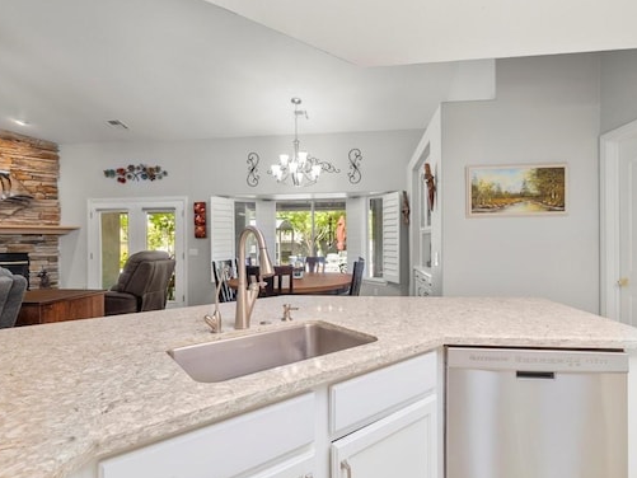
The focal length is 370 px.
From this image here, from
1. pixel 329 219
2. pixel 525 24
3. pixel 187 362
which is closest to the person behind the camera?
pixel 187 362

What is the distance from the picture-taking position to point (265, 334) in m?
1.40

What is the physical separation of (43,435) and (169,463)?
0.71 feet

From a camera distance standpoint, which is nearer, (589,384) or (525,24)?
(589,384)

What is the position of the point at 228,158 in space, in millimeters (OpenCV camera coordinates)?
(-1394, -1248, 5745)

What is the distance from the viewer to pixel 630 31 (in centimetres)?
185

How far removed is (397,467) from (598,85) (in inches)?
124

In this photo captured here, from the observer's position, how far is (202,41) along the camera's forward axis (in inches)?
143

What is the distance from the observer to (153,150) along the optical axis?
5.95 m

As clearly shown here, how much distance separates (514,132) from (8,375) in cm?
326

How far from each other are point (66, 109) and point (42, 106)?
278mm

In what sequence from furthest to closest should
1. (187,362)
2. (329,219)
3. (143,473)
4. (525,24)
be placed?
(329,219)
(525,24)
(187,362)
(143,473)

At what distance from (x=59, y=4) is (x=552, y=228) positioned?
15.0 ft

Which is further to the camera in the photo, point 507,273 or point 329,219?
point 329,219

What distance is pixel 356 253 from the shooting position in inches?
221

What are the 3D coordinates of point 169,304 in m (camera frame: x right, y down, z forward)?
(-2.34, 1.04, 5.81)

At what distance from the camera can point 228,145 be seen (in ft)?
18.9

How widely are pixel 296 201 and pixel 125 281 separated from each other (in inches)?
105

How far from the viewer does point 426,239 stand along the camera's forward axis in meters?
4.25

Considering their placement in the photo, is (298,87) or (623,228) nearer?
(623,228)

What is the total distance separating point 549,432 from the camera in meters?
1.24

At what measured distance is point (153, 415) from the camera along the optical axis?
69 centimetres

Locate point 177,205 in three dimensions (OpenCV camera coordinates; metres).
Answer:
(-2.21, -0.52, 5.82)
